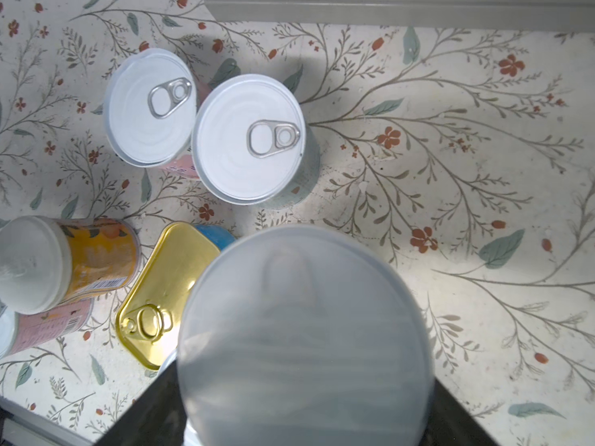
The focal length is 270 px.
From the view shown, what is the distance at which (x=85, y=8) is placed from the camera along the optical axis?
0.271 metres

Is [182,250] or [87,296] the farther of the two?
[87,296]

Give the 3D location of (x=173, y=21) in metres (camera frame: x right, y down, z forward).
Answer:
(-0.113, -0.174, 0.247)

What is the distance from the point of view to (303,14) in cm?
21.1

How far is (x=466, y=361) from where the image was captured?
19.2cm

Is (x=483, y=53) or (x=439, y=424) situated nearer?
(x=439, y=424)

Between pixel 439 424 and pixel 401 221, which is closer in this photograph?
pixel 439 424

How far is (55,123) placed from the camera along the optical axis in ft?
0.919

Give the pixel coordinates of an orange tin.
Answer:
(64, 265)

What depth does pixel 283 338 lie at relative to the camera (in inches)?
3.07

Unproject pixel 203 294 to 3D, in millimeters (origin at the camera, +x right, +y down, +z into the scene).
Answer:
(-29, 21, 84)

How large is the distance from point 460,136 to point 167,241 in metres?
0.221

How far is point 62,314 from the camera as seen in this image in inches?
9.53

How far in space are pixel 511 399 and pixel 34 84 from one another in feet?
1.655

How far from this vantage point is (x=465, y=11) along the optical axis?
180 millimetres

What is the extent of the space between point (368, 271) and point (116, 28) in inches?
13.00

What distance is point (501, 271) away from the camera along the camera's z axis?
187 mm

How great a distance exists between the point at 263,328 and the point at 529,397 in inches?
8.37
